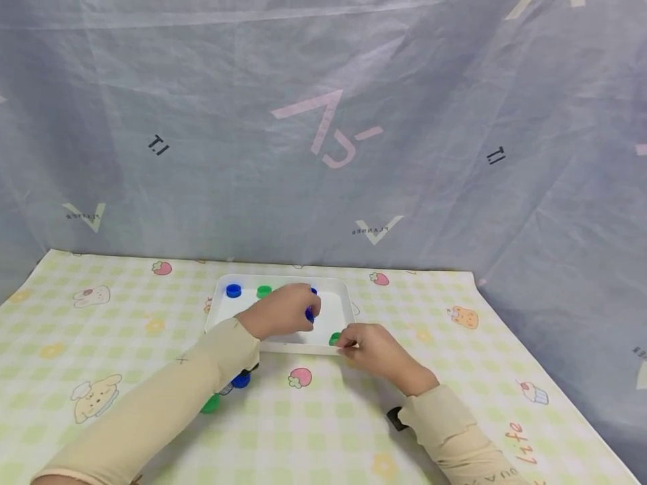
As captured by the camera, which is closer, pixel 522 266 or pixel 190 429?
pixel 190 429

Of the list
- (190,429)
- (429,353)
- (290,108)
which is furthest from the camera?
(429,353)

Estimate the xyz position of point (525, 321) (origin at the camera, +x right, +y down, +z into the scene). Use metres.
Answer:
(0.417, 0.184, 0.729)

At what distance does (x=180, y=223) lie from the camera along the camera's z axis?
64.1 centimetres

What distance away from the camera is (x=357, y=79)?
1.628 ft

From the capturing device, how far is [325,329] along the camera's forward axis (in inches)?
24.40

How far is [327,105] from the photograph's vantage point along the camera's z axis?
0.511 m

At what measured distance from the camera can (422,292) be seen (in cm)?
76.8

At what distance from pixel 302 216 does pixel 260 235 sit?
0.347ft

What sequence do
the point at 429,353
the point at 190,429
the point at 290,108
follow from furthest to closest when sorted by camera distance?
1. the point at 429,353
2. the point at 290,108
3. the point at 190,429

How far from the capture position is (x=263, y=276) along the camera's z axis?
727 mm

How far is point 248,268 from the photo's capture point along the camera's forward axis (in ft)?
2.435

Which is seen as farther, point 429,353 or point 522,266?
point 522,266

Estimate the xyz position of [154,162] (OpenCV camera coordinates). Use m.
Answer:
(-0.298, -0.157, 0.531)

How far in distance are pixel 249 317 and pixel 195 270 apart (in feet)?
1.184

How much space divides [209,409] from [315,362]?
0.186 metres

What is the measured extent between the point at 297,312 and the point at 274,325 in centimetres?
4.8

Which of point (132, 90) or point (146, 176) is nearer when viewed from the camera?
point (132, 90)

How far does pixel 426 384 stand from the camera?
1.436 ft

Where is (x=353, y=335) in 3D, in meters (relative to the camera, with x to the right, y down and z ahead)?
(0.044, 0.160, 0.504)

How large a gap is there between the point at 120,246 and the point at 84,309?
175 millimetres

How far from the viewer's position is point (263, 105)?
498mm

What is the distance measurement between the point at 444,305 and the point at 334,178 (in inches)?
15.50
